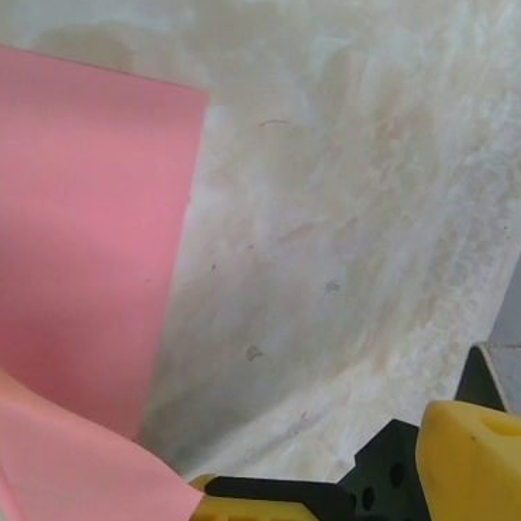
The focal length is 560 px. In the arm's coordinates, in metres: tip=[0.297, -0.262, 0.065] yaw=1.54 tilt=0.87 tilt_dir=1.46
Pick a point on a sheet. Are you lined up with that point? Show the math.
Sheet: pixel (42, 204)
Where the gripper would land, going straight down: (40, 310)
Gap right in the picture ≈ 0.005 m
Gap up in the picture ≈ 0.024 m
Picture right, in the arm's axes = (cos(yaw), sin(yaw)) = (cos(1.54), sin(1.54)) = (0.031, 1.000)
Picture up, in the arm's axes = (-sin(yaw), cos(yaw)) = (-1.000, 0.031)
Move = gap right × picture right + gap up × picture up = 0.005 × (0.031, 1.000) + 0.024 × (-1.000, 0.031) = (-0.024, 0.006) m
Goal = tip + move = (0.297, -0.262) + (-0.024, 0.006) = (0.273, -0.256) m
Length of the move = √((-0.024)² + 0.006²) = 0.025 m
Lined up (within 0.02 m)? 0.025 ≥ 0.02, so no
